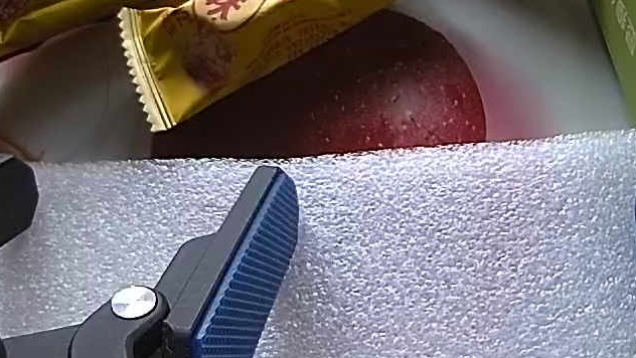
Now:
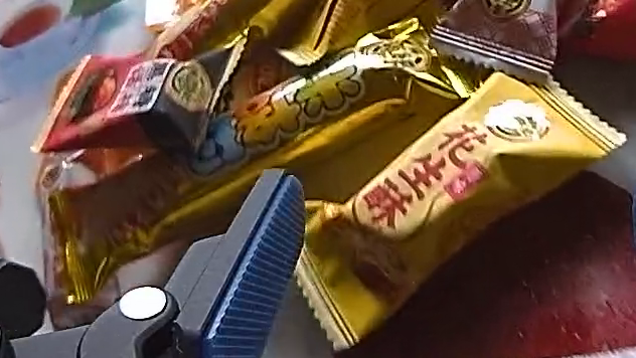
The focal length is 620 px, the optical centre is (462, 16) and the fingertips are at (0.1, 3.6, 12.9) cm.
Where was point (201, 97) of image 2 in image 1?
out of view
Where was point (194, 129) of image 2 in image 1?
out of view
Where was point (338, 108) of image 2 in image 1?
out of view
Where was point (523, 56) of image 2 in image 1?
out of view
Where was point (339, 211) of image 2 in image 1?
[179, 8]
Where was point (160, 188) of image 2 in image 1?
out of view
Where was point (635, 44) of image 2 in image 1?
out of view
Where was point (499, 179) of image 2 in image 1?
out of view
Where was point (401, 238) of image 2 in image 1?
[230, 28]
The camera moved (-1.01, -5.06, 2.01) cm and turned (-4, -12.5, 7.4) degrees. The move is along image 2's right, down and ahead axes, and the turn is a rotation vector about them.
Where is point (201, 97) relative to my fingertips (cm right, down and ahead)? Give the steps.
Same point in image 1: out of view, so can't triangulate
Depth by eye ≈ 14.6 cm
Right of the camera ≈ -6.6 cm
Down from the camera ≈ 2.0 cm
From the fingertips = (right, down, depth) − fingertips = (-6.6, 2.0, 14.6) − (0.1, 3.6, 12.9) = (-6.7, -1.6, 1.7) cm
Is that point where the fingertips would close? no
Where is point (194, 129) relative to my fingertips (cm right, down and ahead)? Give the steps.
Same point in image 1: out of view, so can't triangulate
Depth by eye ≈ 14.0 cm
Right of the camera ≈ -6.6 cm
Down from the camera ≈ 2.8 cm
From the fingertips = (right, down, depth) − fingertips = (-6.6, 2.8, 14.0) − (0.1, 3.6, 12.9) = (-6.7, -0.8, 1.1) cm
Is that point where the fingertips would close? no
